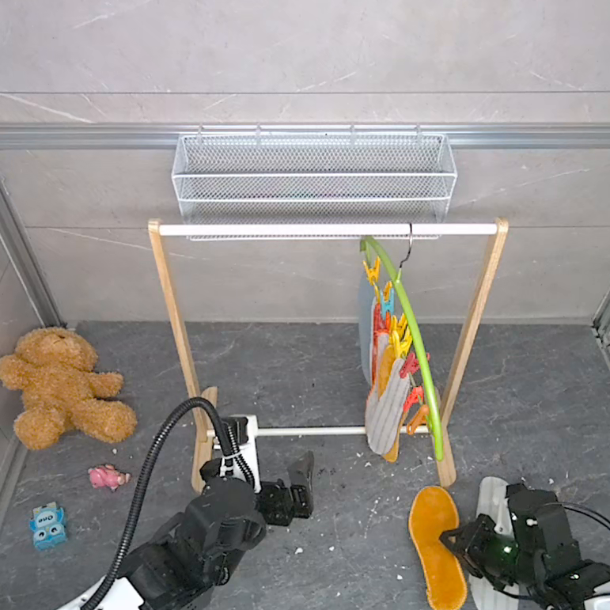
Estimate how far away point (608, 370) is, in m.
1.188
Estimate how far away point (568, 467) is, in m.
1.018
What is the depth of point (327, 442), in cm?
104.6
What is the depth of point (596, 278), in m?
1.183
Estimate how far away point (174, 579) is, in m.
0.579
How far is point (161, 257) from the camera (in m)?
0.722
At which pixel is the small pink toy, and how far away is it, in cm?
(105, 476), 96.5 cm
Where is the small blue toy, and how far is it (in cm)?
(49, 520), 92.8 cm
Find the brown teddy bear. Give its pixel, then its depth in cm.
(70, 395), 102.5 cm
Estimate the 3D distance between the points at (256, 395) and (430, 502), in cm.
37.9
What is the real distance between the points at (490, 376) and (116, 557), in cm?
83.1
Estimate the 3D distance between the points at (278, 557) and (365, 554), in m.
0.138
